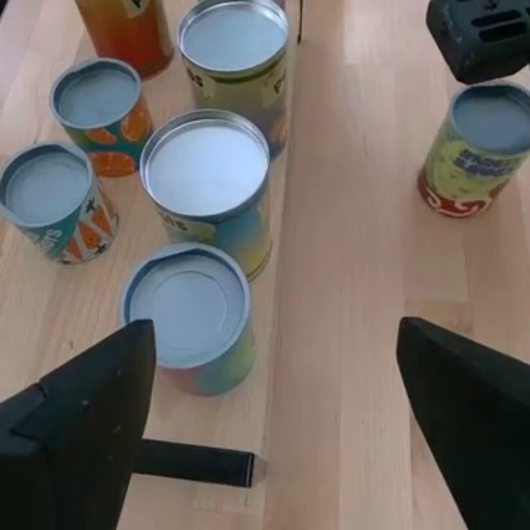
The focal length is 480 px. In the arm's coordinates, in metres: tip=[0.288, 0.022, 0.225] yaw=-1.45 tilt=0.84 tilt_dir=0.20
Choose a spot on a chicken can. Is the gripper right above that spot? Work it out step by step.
Chicken can: pixel (233, 30)
Going straight down, the gripper lands at: (285, 453)
Offset right in the picture ≈ -0.023 m
Offset up in the picture ≈ 0.228 m
Picture right, in the arm's axes = (cos(yaw), sin(yaw)) = (cos(-1.45), sin(-1.45)) = (0.121, -0.993)
Picture up, in the arm's axes = (-sin(yaw), cos(yaw)) = (0.993, 0.121)
Move = offset right * picture right + offset up * picture up = -0.023 * (0.121, -0.993) + 0.228 * (0.993, 0.121) = (0.224, 0.050) m
New position = tip + move = (0.288, 0.022) + (0.224, 0.050) = (0.512, 0.072) m
Length of the move = sqrt(0.224^2 + 0.050^2) = 0.230 m
Lined up (within 0.02 m)? 0.230 >= 0.02, so no
